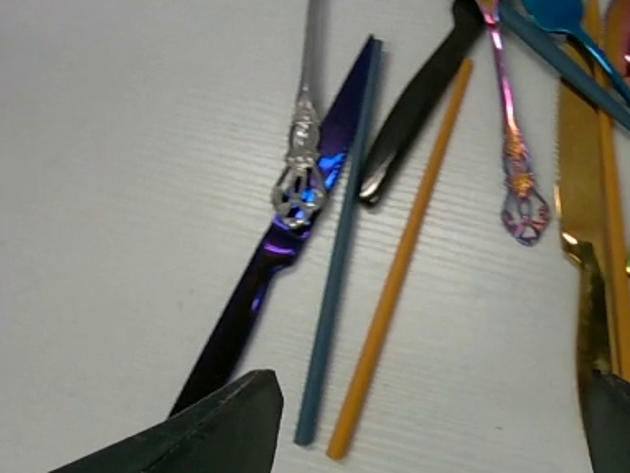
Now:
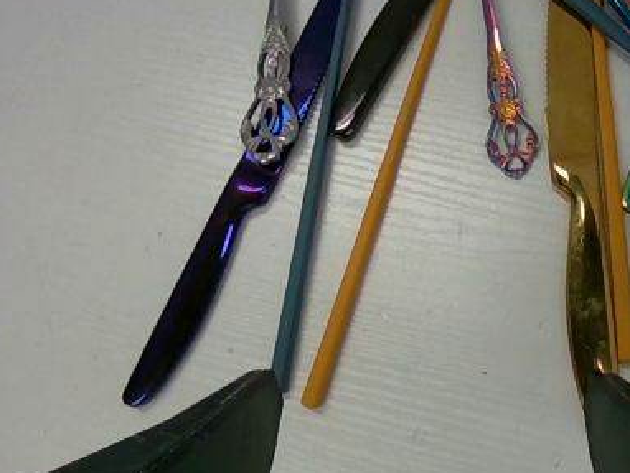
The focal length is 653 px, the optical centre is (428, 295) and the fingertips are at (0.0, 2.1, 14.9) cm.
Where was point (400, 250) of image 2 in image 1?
[420, 311]
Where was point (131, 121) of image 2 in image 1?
[166, 184]
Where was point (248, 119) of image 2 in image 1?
[278, 185]
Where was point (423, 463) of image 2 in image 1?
out of view
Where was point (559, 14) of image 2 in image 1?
[569, 95]
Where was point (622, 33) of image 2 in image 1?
[626, 115]
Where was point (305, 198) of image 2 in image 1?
[332, 260]
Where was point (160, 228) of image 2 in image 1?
[192, 285]
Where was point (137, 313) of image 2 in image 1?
[169, 366]
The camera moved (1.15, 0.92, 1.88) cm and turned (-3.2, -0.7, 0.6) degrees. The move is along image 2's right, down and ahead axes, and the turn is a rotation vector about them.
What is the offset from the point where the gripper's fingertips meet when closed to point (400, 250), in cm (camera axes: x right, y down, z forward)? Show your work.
Match in image 1: (420, 311)
Lens distortion: small
Corrected for the turn = (420, 311) rotated by (3.2, 0.7, -0.6) degrees = (428, 275)
Disparity in x = 428 - 400 = 28 px
Pixels from centre = 428 - 428 = 0 px
Depth = (focal length × move right - pixels from centre × move ahead) / disparity = (653 × 1.15 - 0 × 1.88) / 28 = (750.95 - 0) / 28 = 750.95 / 28 = 26.8 cm
Right of the camera = (x - centre x) × depth / focal length = (400 - 428) × 26.8 / 653 = -1.1 cm
Down from the camera = (y - centre y) × depth / focal length = (250 - 295) × 26.8 / 653 = -1.8 cm
From the fingertips = (right, down, depth) - fingertips = (-1.1, -1.8, 26.8) - (0.0, 2.1, 14.9) = (-1.1, -3.9, 11.9) cm
Between the fingers? no
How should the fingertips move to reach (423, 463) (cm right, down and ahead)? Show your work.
Match in image 1: out of view, so can't triangulate
Depth ≈ 24.9 cm
Right of the camera = (x - centre x) × depth / focal length = (423 - 428) × 24.9 / 653 = -0.2 cm
Down from the camera = (y - centre y) × depth / focal length = (463 - 295) × 24.9 / 653 = 6.4 cm
From the fingertips = (right, down, depth) - fingertips = (-0.2, 6.4, 24.9) - (0.0, 2.1, 14.9) = (-0.2, 4.3, 10.0) cm
Between the fingers? no
